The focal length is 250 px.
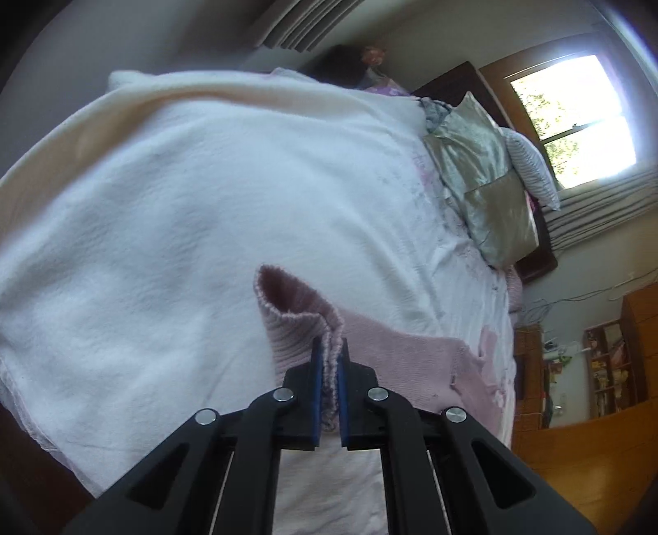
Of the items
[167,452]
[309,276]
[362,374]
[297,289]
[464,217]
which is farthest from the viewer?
[464,217]

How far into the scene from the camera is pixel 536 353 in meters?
1.874

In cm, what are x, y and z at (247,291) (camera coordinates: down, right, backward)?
(0.8, -5.3, -16.0)

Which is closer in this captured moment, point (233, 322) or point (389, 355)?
point (233, 322)

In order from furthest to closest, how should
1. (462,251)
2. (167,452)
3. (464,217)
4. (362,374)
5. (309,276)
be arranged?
1. (464,217)
2. (462,251)
3. (309,276)
4. (362,374)
5. (167,452)

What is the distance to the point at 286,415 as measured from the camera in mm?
66

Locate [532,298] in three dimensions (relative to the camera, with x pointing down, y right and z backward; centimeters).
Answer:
(20.2, 209.9, -197.7)

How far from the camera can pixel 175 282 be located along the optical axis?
0.443ft

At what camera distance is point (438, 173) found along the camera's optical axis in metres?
0.790

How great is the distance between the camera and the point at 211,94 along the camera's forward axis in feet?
0.530

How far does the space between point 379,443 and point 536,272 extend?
2.444 meters

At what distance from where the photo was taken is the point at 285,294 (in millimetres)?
122

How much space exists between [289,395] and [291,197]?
0.172m

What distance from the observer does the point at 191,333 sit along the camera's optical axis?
136 mm

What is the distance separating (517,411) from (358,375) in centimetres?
257.8

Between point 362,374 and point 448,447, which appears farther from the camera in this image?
point 362,374

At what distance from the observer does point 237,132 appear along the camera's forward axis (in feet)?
0.573

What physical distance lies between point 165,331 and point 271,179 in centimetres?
14.0

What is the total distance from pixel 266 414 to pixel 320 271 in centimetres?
15.6

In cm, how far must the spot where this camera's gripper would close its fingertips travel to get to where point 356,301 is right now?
12.1

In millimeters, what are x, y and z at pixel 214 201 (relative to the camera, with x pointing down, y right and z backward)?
(-53, -77, -153)

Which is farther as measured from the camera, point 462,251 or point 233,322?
point 462,251

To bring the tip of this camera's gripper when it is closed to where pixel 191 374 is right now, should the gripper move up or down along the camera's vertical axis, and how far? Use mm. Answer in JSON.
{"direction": "down", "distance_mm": 24}

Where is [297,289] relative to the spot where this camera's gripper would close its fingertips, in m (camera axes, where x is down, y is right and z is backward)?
(-0.030, -0.015, 0.007)

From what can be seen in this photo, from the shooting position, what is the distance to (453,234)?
0.663 meters

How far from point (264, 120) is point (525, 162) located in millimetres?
1035

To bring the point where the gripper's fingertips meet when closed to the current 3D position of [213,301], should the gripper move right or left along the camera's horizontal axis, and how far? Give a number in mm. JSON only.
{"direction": "left", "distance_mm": 72}
